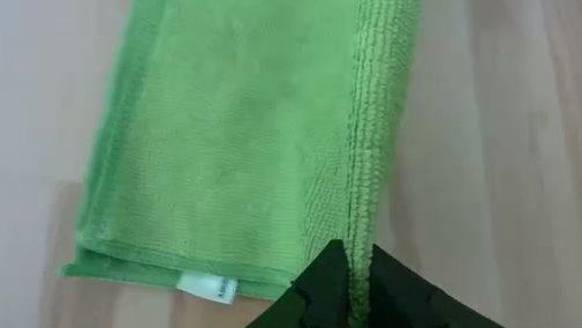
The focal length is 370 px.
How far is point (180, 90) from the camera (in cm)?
14.9
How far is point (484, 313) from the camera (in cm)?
15.5
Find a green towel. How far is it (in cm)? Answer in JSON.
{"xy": [243, 146], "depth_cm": 14.9}
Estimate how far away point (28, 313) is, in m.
0.128
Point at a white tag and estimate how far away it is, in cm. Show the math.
Position in the image: (211, 287)
Endpoints: (178, 281), (234, 292)
Apparent span = √((234 − 178)² + (292 − 281)²) = 57 px
Actual span ≈ 2.1 cm
Distance from the camera = focal length × actual span ÷ apparent span = 370 × 2.1 ÷ 57 = 13.6 cm
